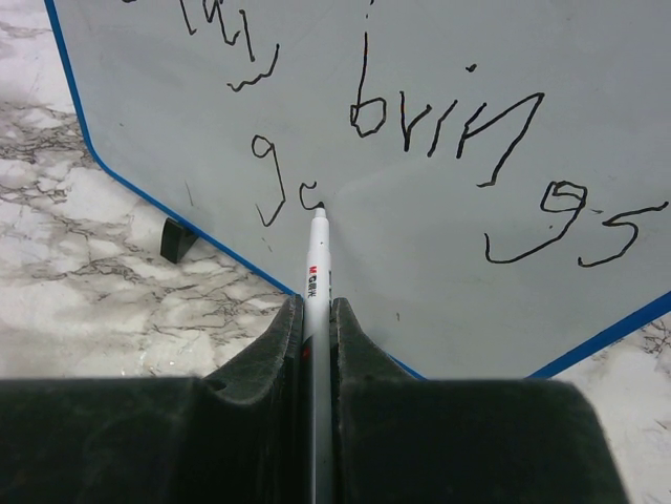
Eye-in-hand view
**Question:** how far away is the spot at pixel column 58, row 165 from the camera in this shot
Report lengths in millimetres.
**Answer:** 295mm

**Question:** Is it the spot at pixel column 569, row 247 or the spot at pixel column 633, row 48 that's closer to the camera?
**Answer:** the spot at pixel column 633, row 48

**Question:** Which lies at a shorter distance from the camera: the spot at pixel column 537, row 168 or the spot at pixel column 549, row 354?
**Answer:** the spot at pixel column 537, row 168

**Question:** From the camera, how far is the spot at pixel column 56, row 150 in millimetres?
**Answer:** 300mm

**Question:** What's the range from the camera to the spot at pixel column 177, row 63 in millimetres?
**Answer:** 181mm

